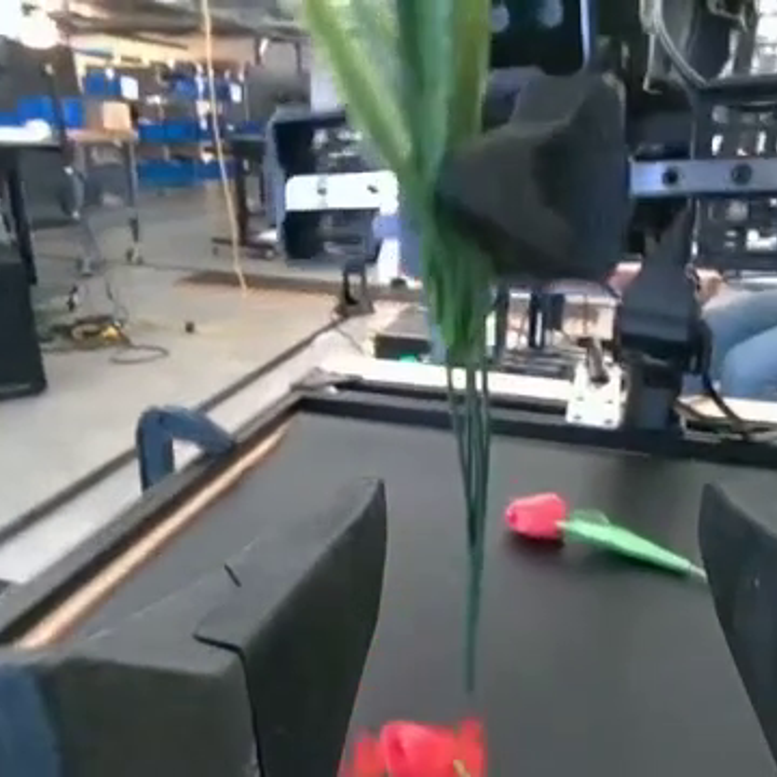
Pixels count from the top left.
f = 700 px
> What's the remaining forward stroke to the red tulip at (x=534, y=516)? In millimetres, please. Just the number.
359
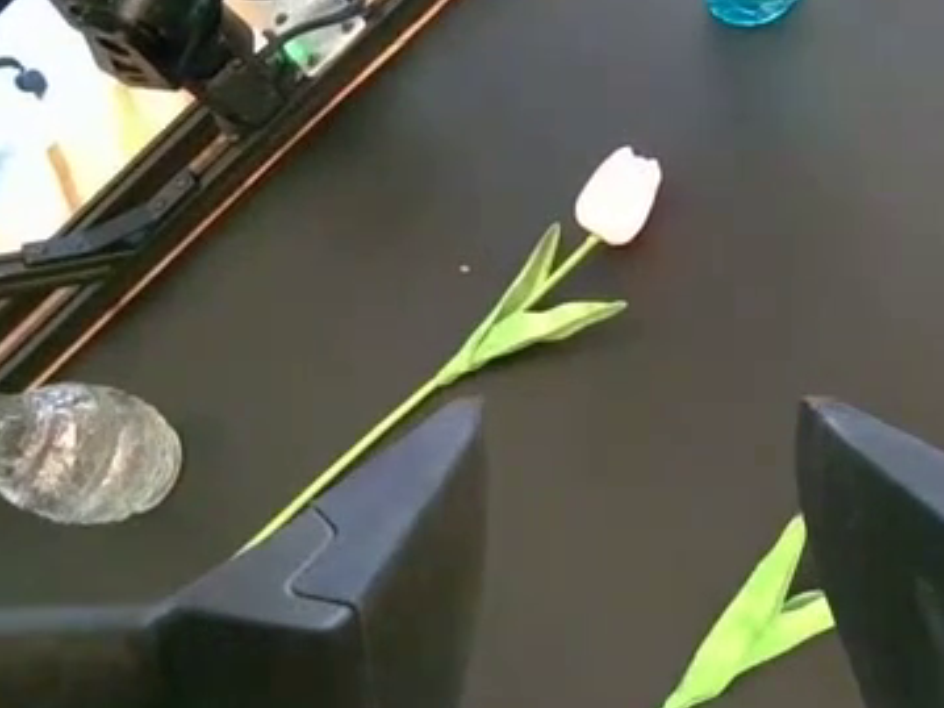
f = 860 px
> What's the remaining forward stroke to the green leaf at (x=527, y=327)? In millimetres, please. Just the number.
289
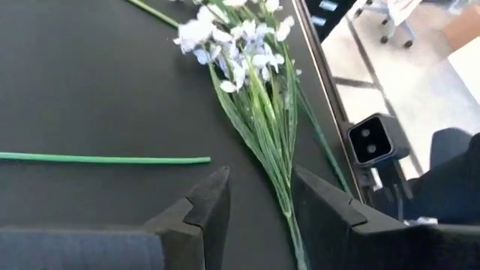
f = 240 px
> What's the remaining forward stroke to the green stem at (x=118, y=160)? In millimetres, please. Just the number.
68
